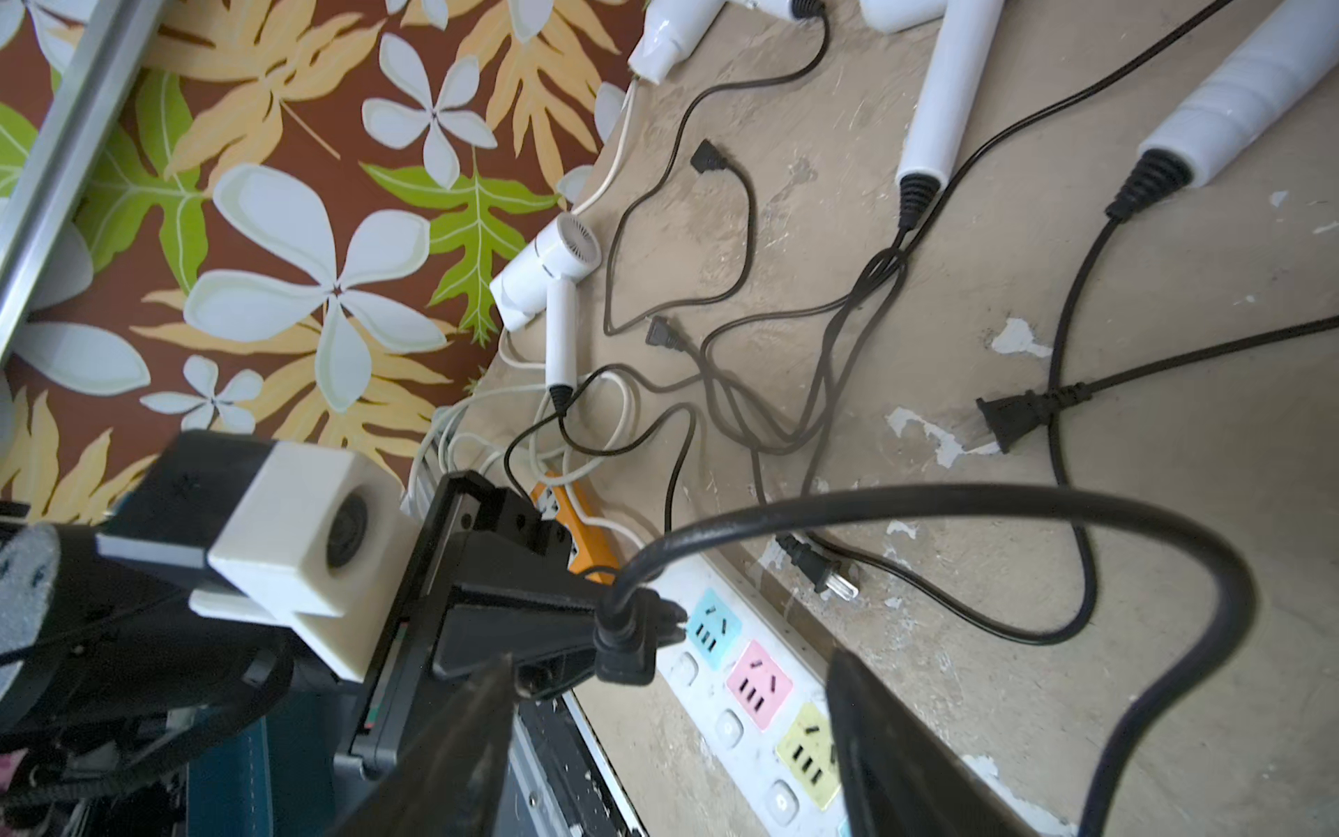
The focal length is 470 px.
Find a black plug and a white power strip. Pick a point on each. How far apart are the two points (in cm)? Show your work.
Black plug: at (1015, 413), depth: about 24.5 cm
White power strip: at (746, 675), depth: about 27.9 cm
Offset across the image: about 19.7 cm
Depth offset = 27.9 - 24.5 = 3.4 cm
Straight-line distance = sqrt(offset across the image^2 + depth offset^2) = sqrt(19.7^2 + 3.4^2) = 20.0 cm
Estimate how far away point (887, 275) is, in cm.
32.1
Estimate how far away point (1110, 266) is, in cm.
25.0
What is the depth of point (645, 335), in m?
0.473
